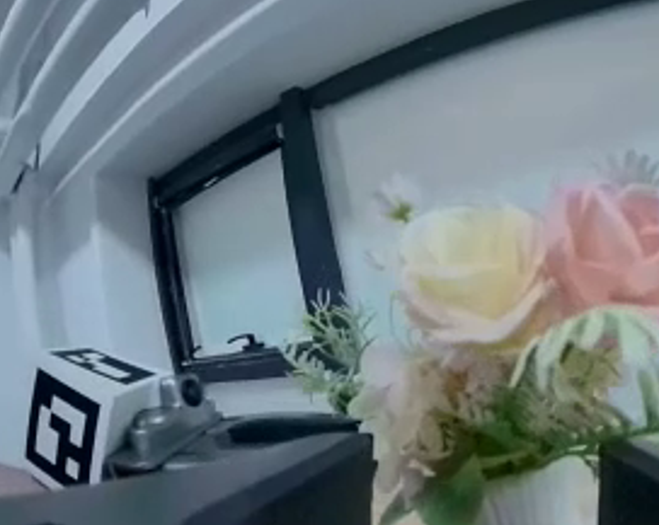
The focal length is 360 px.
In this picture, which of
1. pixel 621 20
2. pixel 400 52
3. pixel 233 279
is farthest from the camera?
pixel 233 279

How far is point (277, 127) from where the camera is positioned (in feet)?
4.319

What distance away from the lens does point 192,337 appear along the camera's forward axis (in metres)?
1.733

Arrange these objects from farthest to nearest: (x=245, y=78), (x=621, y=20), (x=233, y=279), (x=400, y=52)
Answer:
(x=233, y=279) > (x=245, y=78) > (x=400, y=52) > (x=621, y=20)

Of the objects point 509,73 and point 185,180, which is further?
point 185,180

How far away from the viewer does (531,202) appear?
87.2 centimetres

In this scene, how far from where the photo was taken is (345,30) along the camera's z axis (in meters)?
0.984

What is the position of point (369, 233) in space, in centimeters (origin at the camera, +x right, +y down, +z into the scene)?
(12.4, -9.3, 118.1)

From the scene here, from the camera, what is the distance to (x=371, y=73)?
1120mm

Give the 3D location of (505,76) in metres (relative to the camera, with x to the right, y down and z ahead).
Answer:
(0.470, -0.556, 0.904)

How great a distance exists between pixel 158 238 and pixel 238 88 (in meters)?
0.855

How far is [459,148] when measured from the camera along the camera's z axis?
0.995 metres

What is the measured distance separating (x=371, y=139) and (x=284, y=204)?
0.385 meters

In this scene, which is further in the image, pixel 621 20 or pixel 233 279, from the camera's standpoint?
pixel 233 279

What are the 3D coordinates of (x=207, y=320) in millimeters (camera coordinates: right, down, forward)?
(-541, 248, 1684)

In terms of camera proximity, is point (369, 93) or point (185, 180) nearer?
point (369, 93)

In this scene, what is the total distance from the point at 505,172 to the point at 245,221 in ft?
3.190

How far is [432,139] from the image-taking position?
104.5 cm

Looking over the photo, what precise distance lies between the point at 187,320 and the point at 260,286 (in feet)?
1.700

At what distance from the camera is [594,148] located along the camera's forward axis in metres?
0.762

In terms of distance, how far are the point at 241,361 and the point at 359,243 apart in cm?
70.2

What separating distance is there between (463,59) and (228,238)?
1093mm

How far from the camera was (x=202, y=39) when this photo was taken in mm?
1188
